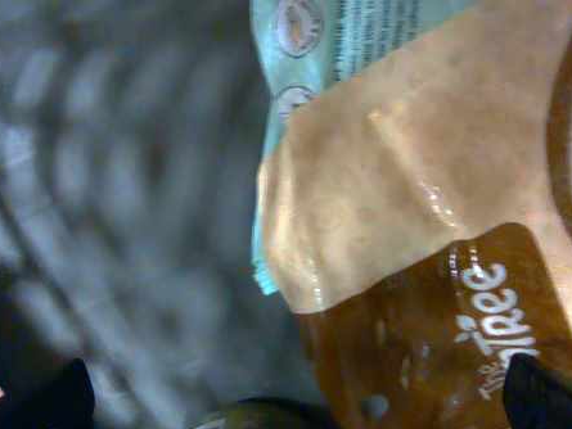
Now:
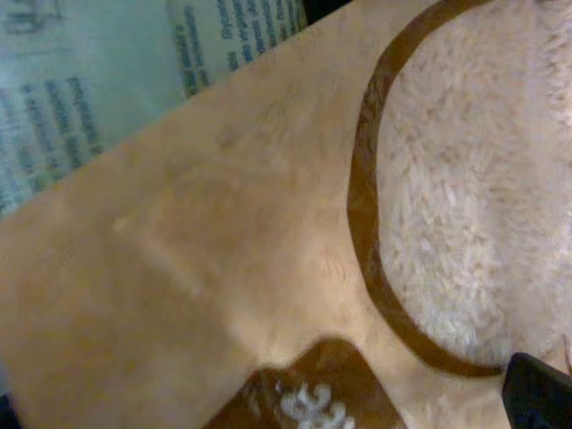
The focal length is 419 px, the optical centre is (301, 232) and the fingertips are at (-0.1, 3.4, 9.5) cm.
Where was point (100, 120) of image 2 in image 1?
[422, 13]
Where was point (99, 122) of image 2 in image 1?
[420, 15]
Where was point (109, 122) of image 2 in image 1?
[427, 16]
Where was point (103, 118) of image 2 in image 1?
[424, 12]
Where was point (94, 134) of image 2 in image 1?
[415, 22]
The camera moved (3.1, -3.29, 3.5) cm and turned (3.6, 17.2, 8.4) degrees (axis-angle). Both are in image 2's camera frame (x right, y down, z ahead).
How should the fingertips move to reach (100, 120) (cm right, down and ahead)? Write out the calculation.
Match in image 1: (422, 13)
Lens distortion: small
Corrected for the turn = (422, 13) rotated by (-3.6, -17.2, -8.4) degrees = (263, 46)
Parallax in x = 263 − 100 = 163 px
Pixels from centre = 263 − 301 = -38 px
Depth = (focal length × move right − pixels from centre × move ahead) ÷ parallax = (419 × 3.1 − (-38) × 3.5) ÷ 163 = (1298.9 − (-133)) ÷ 163 = 1431.9 ÷ 163 = 8.8 cm
Right of the camera = (x − centre x) × depth ÷ focal length = (100 − 301) × 8.8 ÷ 419 = -4.2 cm
Down from the camera = (y − centre y) × depth ÷ focal length = (120 − 232) × 8.8 ÷ 419 = -2.4 cm
Offset = (right, down, depth) − fingertips = (-4.2, -2.4, 8.8) − (-0.1, 3.4, 9.5) = (-4.1, -5.8, -0.7) cm
Is that point where the fingertips would close? no
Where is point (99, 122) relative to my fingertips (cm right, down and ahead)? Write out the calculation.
Match in image 1: (420, 15)
Lens distortion: small
Corrected for the turn = (420, 15) rotated by (-3.6, -17.2, -8.4) degrees = (261, 48)
Parallax in x = 261 − 99 = 162 px
Pixels from centre = 261 − 301 = -40 px
Depth = (focal length × move right − pixels from centre × move ahead) ÷ parallax = (419 × 3.1 − (-40) × 3.5) ÷ 162 = (1298.9 − (-140)) ÷ 162 = 1438.9 ÷ 162 = 8.9 cm
Right of the camera = (x − centre x) × depth ÷ focal length = (99 − 301) × 8.9 ÷ 419 = -4.3 cm
Down from the camera = (y − centre y) × depth ÷ focal length = (122 − 232) × 8.9 ÷ 419 = -2.3 cm
Offset = (right, down, depth) − fingertips = (-4.3, -2.3, 8.9) − (-0.1, 3.4, 9.5) = (-4.2, -5.7, -0.6) cm
Is that point where the fingertips would close? no
